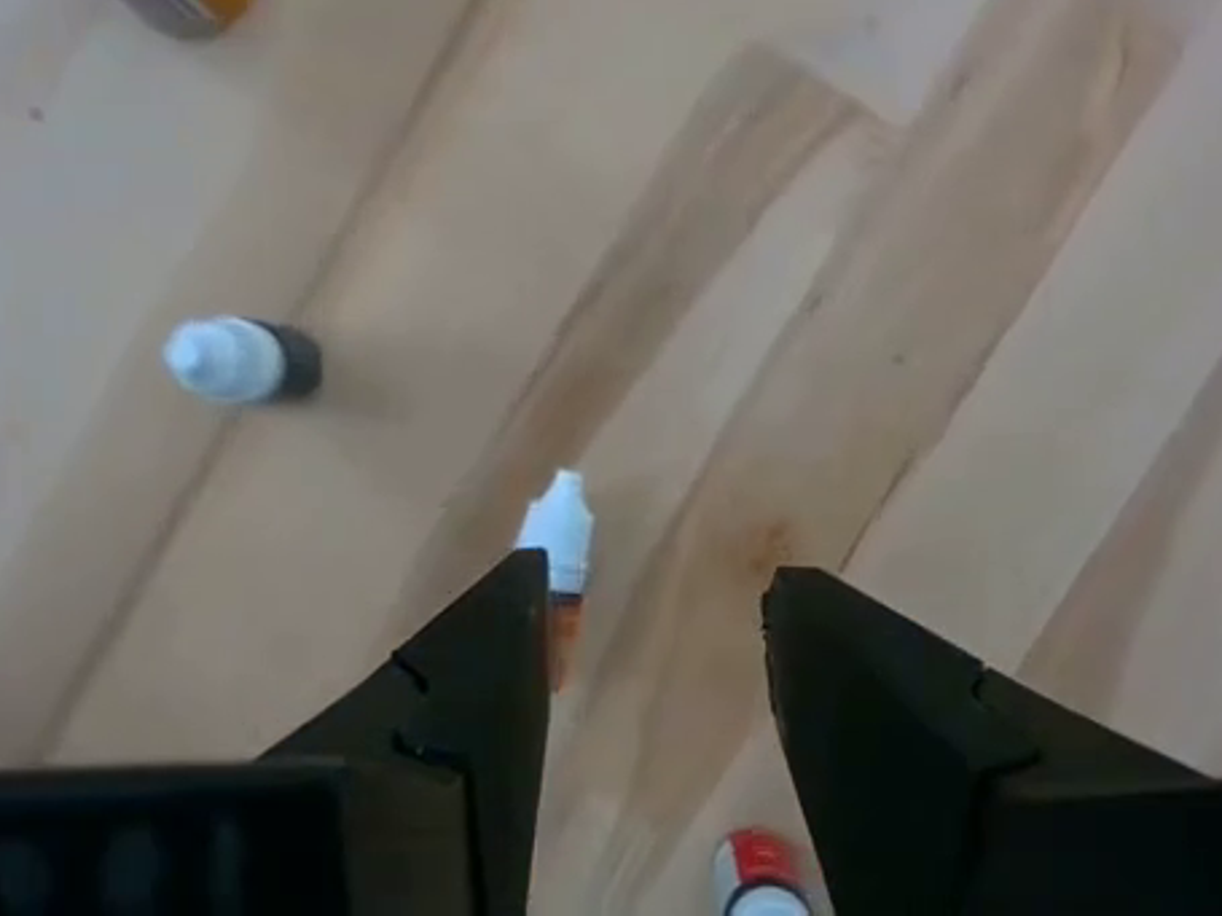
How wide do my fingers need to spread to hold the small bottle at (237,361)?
1.7 centimeters
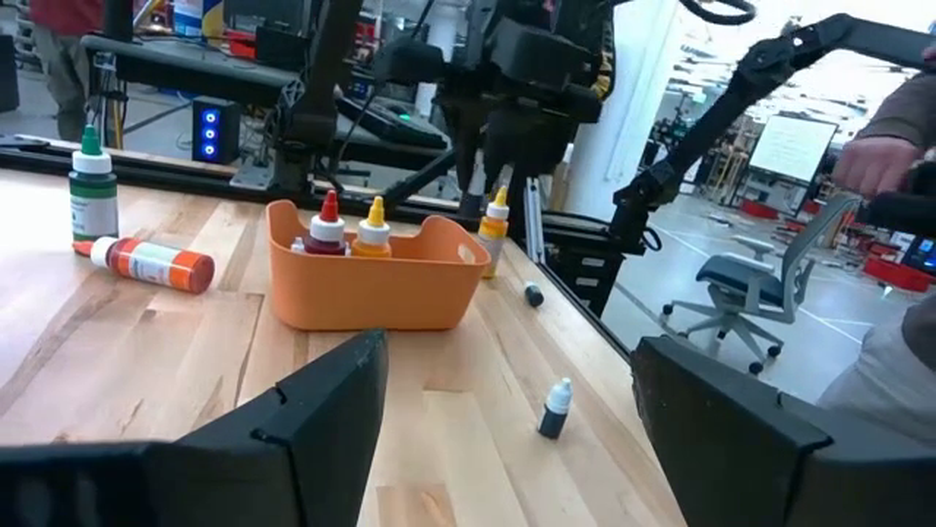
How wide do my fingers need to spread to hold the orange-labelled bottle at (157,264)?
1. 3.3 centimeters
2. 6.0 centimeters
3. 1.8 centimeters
1. 3.3 centimeters
